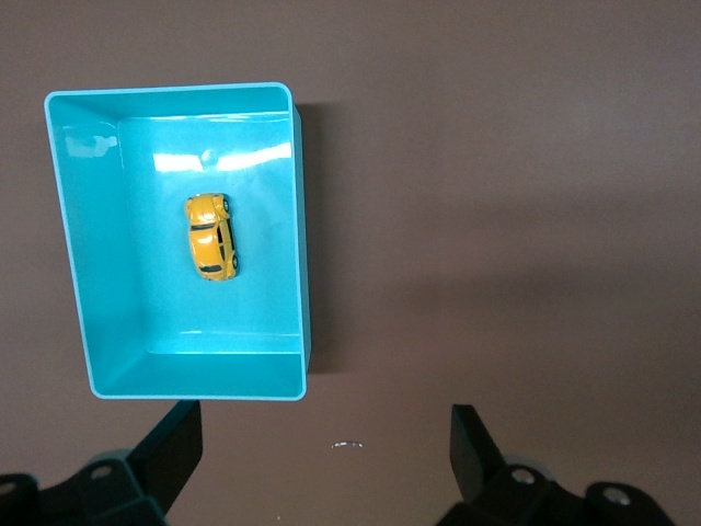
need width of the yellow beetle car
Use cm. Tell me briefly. The yellow beetle car is approximately 4.7 cm in width.
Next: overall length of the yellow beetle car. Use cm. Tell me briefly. In real life, the yellow beetle car is about 10.2 cm long.
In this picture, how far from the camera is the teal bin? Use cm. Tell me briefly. The depth of the teal bin is 55.4 cm.
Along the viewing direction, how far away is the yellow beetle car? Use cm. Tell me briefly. Relative to the camera, the yellow beetle car sits at a depth of 49.3 cm.
